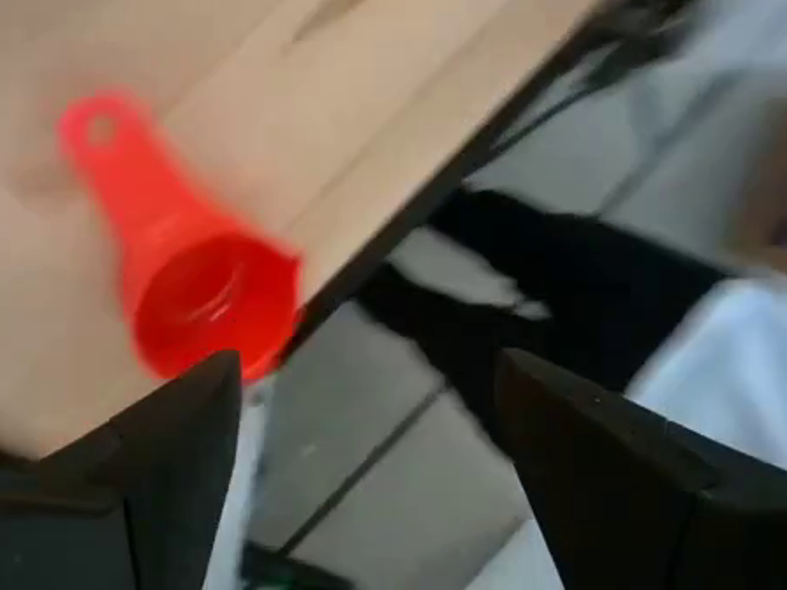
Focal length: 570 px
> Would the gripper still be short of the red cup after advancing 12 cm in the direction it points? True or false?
True
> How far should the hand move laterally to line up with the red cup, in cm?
6.9 cm to the left
